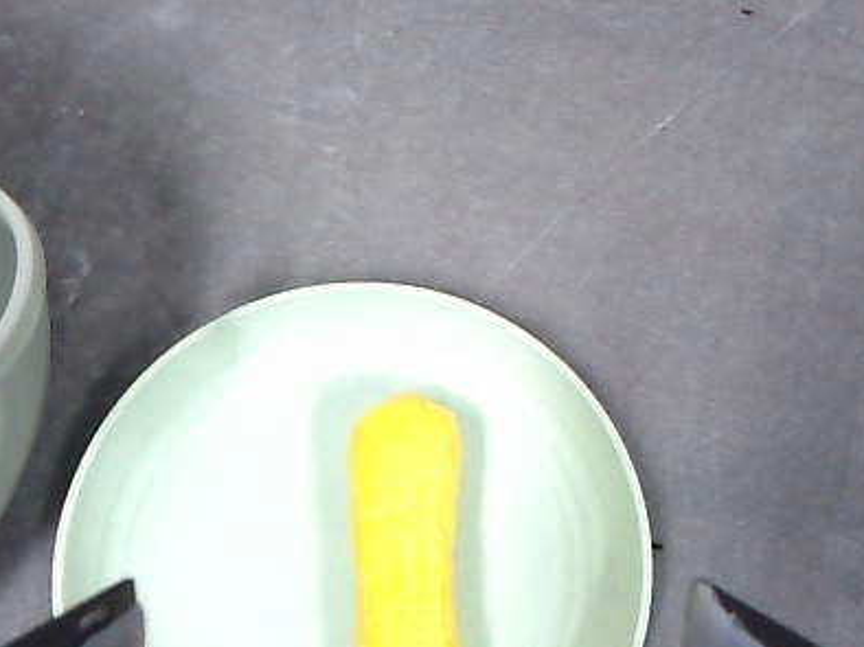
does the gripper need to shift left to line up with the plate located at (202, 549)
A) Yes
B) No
A)

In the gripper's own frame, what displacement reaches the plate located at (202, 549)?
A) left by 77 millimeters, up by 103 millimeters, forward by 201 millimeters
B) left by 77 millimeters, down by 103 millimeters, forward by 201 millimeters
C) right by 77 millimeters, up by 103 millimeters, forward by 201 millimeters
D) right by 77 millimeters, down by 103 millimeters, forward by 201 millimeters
B)

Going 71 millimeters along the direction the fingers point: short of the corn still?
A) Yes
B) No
A)

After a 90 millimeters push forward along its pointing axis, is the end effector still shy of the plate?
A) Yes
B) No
A)

